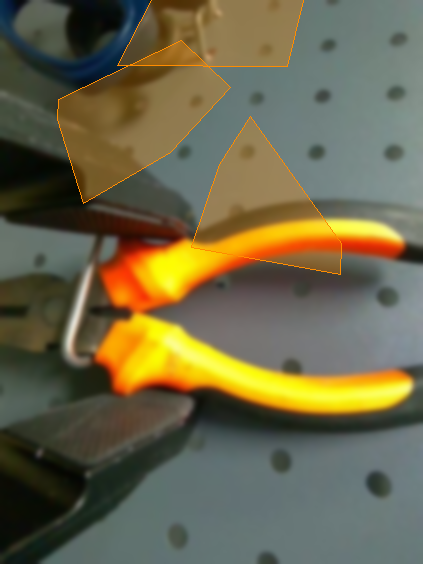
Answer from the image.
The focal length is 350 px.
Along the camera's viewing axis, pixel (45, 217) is 6.8 centimeters out.
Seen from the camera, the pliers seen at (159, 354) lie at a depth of 8.4 centimeters.
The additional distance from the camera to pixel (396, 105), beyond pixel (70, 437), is 5.3 centimeters.
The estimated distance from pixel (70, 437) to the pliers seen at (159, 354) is 2.6 centimeters.
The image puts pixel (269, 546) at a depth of 9.2 centimeters.
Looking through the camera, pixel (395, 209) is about 8.1 centimeters away.
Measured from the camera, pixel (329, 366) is 9.9 centimeters away.
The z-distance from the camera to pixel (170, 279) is 8.7 centimeters.
